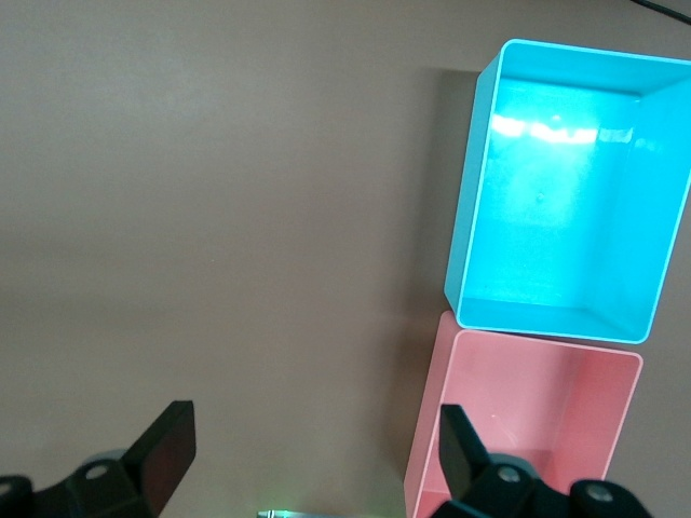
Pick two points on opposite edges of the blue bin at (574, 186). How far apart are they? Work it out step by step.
Real size ≈ 32.3 cm
Edges: (552, 334), (593, 50)
Size in the image = √((593 - 552)² + (334 - 50)²) = 287 px
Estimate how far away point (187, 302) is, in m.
0.587
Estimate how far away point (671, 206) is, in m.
0.489
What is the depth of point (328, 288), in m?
0.589
